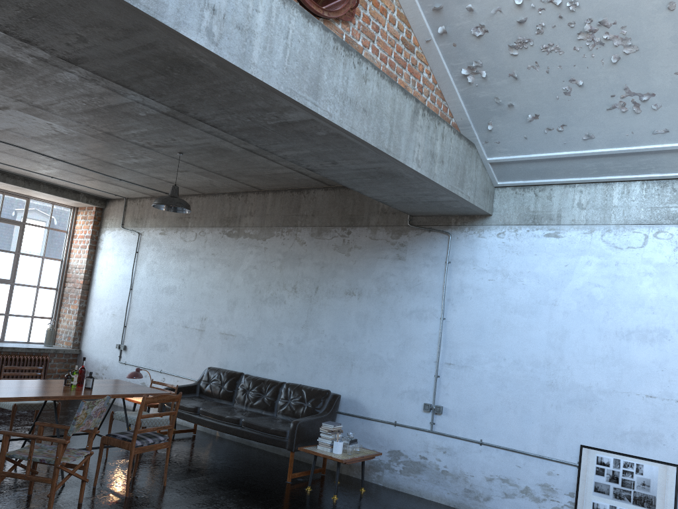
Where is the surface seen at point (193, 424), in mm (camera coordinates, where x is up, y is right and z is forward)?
(-2734, -2350, 9453)

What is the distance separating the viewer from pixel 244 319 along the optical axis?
917 cm

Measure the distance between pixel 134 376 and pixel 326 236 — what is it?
3456 mm

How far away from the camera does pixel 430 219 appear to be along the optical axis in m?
7.54

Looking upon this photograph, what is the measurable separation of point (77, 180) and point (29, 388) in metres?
5.35

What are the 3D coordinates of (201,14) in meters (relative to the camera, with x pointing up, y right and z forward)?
(1.40, -0.80, 3.43)

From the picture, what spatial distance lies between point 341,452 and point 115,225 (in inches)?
285

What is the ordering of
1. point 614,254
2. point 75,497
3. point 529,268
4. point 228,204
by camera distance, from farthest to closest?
point 228,204
point 529,268
point 614,254
point 75,497

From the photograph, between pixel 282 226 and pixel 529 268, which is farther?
pixel 282 226

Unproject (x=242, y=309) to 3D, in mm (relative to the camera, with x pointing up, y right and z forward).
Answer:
(-860, -1527, 9241)

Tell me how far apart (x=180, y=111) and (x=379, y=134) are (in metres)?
1.64

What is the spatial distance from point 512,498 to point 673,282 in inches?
111

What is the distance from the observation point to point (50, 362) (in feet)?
36.9

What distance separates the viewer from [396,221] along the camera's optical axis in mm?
7829

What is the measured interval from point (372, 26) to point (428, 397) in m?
4.32

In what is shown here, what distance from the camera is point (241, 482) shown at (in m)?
6.74

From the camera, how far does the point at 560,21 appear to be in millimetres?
5007

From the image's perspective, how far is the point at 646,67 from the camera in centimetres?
507

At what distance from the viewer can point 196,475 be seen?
6791mm

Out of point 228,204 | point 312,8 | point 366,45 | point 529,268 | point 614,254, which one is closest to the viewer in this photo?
point 312,8

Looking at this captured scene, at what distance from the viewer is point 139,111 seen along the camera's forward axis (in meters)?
6.24

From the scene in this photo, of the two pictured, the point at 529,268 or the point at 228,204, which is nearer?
the point at 529,268

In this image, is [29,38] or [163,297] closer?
[29,38]
